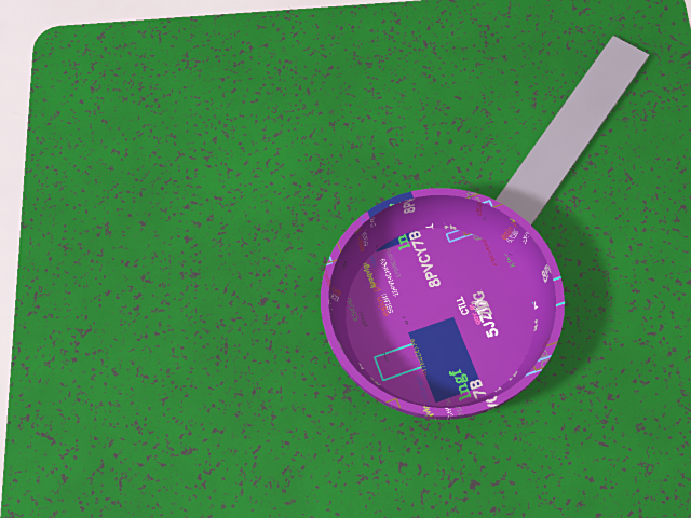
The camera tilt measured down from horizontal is 67°.
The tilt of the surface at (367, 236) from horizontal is 73°.
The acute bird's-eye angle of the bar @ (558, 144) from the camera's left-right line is 55°.
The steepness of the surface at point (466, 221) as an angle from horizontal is 64°.
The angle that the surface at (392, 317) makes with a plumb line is 90°.
